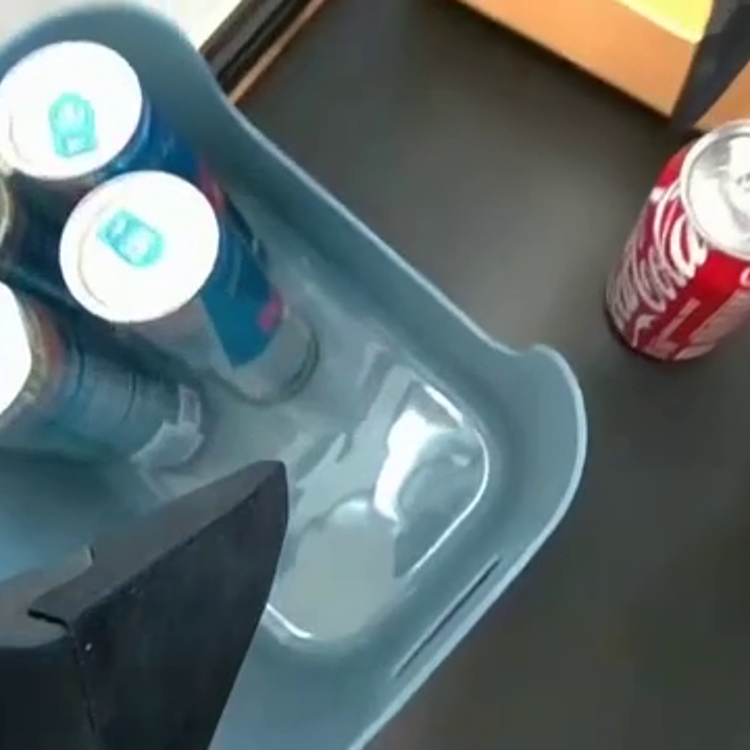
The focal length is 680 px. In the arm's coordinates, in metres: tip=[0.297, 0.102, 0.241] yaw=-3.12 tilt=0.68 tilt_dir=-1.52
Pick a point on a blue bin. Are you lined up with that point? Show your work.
Blue bin: pixel (421, 451)
Going straight down, the gripper lands at: (512, 555)
Offset right in the picture ≈ -0.041 m
Offset up in the picture ≈ 0.060 m
Picture right, in the arm's axes = (cos(yaw), sin(yaw)) = (cos(-3.12), sin(-3.12)) = (-1.000, -0.022)
Picture up, in the arm's axes = (-sin(yaw), cos(yaw)) = (0.022, -1.000)
Move = offset right × picture right + offset up × picture up = -0.041 × (-1.000, -0.022) + 0.060 × (0.022, -1.000) = (0.042, -0.059) m
New position = tip + move = (0.297, 0.102) + (0.042, -0.059) = (0.339, 0.043) m
Distance to move = √(0.042² + (-0.059)²) = 0.072 m
Lined up (within 0.02 m)? 0.072 ≥ 0.02, so no
